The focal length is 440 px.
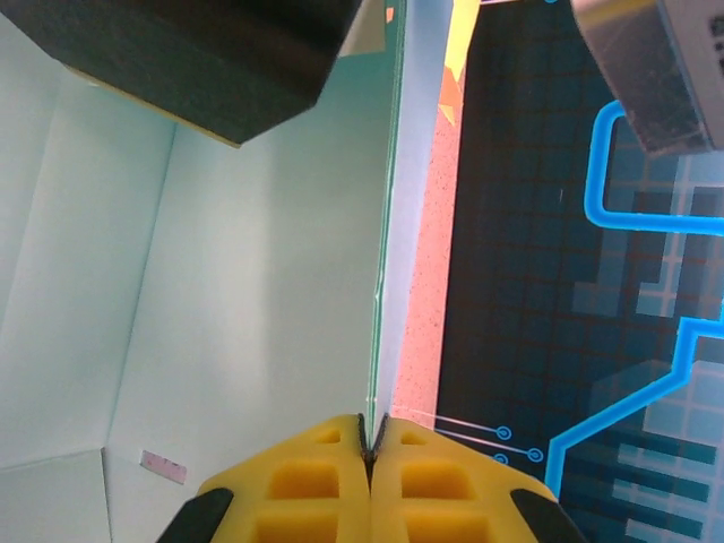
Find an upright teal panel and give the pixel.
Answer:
(226,283)

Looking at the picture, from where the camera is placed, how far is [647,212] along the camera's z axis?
0.457 meters

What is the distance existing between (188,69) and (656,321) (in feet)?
1.733

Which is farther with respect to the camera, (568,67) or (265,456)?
(568,67)

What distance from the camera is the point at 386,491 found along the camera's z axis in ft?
0.203

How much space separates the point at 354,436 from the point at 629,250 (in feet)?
1.588

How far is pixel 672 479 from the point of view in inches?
18.67

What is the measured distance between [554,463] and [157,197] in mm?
533

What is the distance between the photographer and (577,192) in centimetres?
48.2

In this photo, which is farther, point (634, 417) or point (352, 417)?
point (634, 417)

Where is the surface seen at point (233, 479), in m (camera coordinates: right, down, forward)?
(-0.019, 0.030, 0.066)

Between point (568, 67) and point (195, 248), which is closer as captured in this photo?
point (195, 248)

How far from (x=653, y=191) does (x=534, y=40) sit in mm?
207

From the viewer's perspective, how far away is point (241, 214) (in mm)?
163

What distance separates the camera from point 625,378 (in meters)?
0.483

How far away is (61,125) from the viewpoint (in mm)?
142

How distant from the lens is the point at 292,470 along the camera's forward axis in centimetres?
7.0

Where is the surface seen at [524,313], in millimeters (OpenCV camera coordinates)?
(189, 45, 520)
